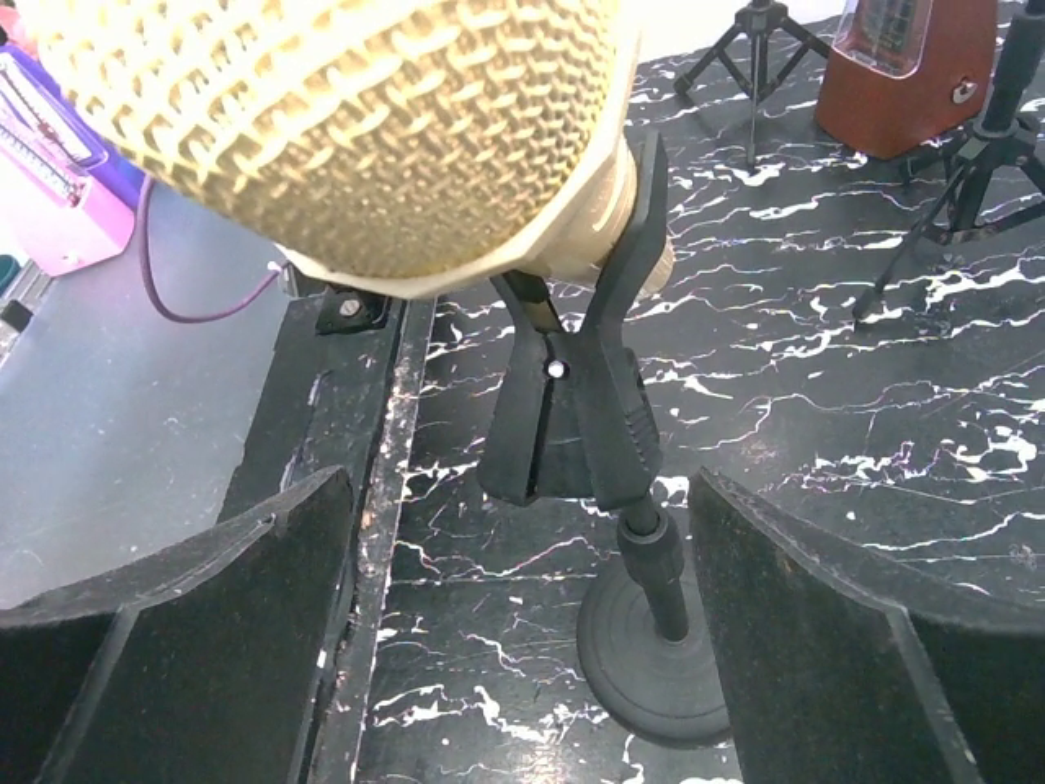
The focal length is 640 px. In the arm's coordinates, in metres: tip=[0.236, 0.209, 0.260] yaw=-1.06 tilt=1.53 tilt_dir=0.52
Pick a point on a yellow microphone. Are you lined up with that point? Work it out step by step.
Yellow microphone: at (361, 105)
Spot straight below the gripper: (637, 715)
Error right in the picture ≈ 0.003 m
Error up in the picture ≈ 0.005 m
Picture right, in the arm's axes = (cos(yaw), sin(yaw)) = (cos(-1.06), sin(-1.06)) = (0.489, -0.872)
Picture up, in the arm's axes = (-sin(yaw), cos(yaw)) = (0.872, 0.489)
Move = error right × picture right + error up × picture up = 0.003 × (0.489, -0.872) + 0.005 × (0.872, 0.489) = (0.006, 0.000) m
New position = tip + move = (0.236, 0.209) + (0.006, 0.000) = (0.242, 0.209) m
Distance to move = √(0.006² + 0.000²) = 0.006 m
Lined up (within 0.02 m)? 0.006 < 0.02, so yes
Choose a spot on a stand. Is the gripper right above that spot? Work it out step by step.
Stand: at (585, 371)
Spot straight below the gripper: (637, 715)
Error right in the picture ≈ 0.016 m (measured in the arm's xy plane; from this camera angle, the point appears left of the landing spot)
Error up in the picture ≈ 0.049 m
Picture right, in the arm's axes = (cos(yaw), sin(yaw)) = (cos(-1.06), sin(-1.06)) = (0.489, -0.872)
Picture up, in the arm's axes = (-sin(yaw), cos(yaw)) = (0.872, 0.489)
Move = error right × picture right + error up × picture up = 0.016 × (0.489, -0.872) + 0.049 × (0.872, 0.489) = (0.051, 0.010) m
New position = tip + move = (0.236, 0.209) + (0.051, 0.010) = (0.287, 0.219) m
Distance to move = √(0.051² + 0.010²) = 0.052 m
Lined up (within 0.02 m)? 0.052 ≥ 0.02, so no
